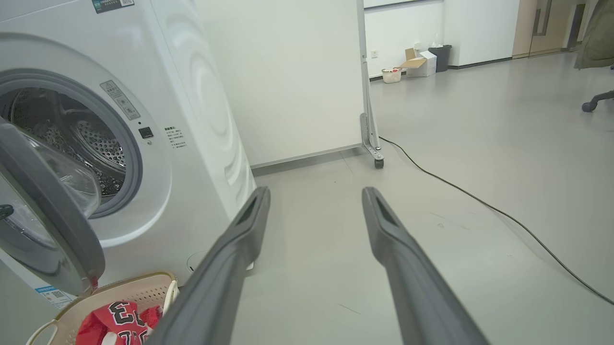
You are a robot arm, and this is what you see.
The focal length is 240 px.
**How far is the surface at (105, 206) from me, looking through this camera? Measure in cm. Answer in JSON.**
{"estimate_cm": 55.2}

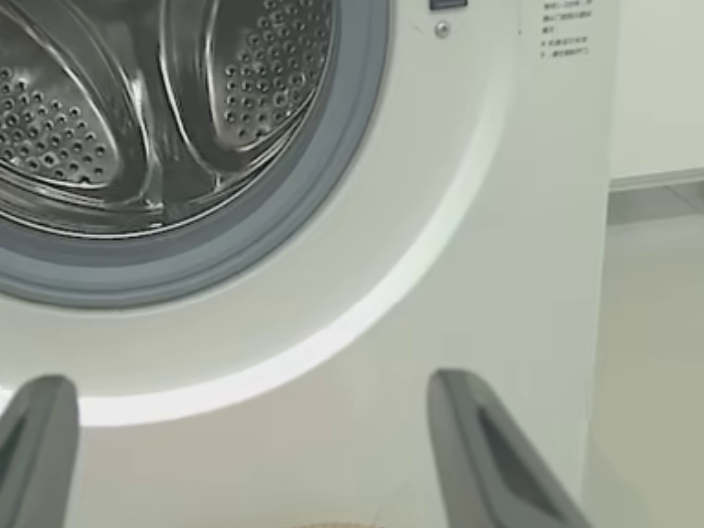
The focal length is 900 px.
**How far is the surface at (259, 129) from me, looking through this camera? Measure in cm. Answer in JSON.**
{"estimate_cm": 56.1}

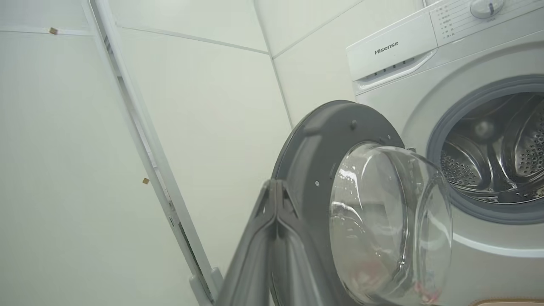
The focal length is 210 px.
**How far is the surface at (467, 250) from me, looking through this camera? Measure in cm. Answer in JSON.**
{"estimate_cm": 52.1}

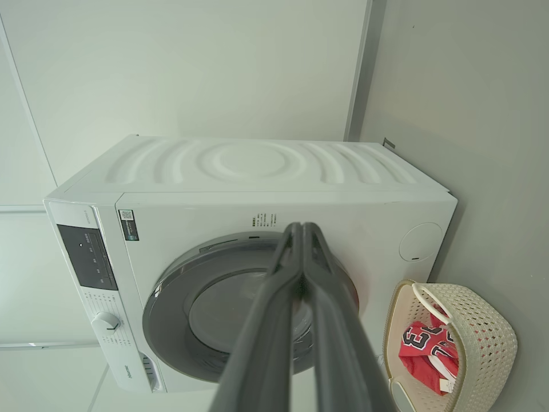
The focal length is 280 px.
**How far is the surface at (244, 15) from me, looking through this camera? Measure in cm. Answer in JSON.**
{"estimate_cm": 94.4}

